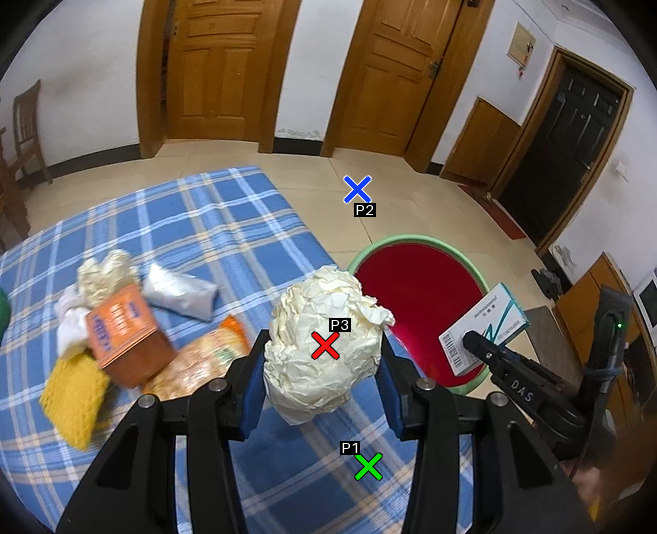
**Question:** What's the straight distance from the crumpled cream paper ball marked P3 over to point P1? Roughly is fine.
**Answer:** About 14 centimeters.

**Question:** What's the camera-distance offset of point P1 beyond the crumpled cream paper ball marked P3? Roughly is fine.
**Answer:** About 6 centimeters.

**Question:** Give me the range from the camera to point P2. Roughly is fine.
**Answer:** About 151 centimeters.

